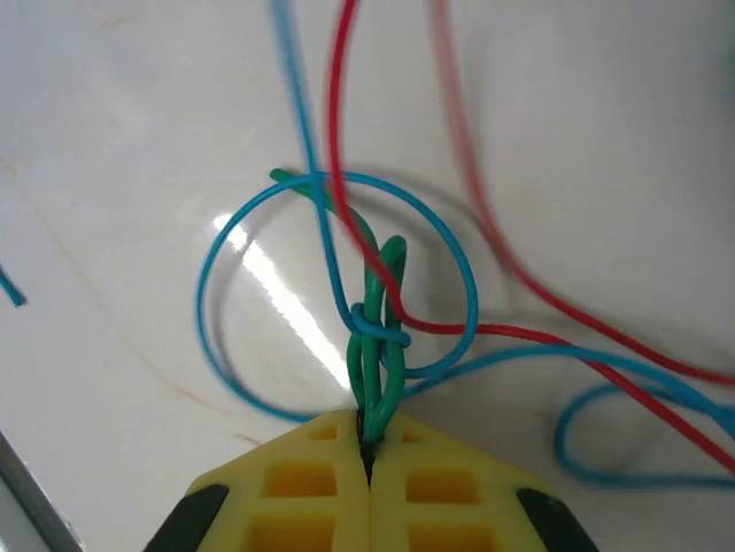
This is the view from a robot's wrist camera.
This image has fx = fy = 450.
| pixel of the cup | No cup in view |
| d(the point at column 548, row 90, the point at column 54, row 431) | 0.152 m |
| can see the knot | Yes |
